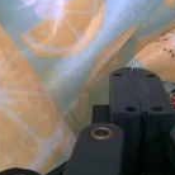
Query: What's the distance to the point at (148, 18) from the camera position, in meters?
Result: About 0.123m.
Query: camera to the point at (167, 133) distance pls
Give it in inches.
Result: About 3.1in.
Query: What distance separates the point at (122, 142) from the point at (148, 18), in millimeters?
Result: About 73mm.
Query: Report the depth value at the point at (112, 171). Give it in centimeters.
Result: About 5.9cm.
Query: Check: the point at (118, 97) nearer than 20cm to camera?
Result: Yep.
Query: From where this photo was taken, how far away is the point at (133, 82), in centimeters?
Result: About 9.8cm.
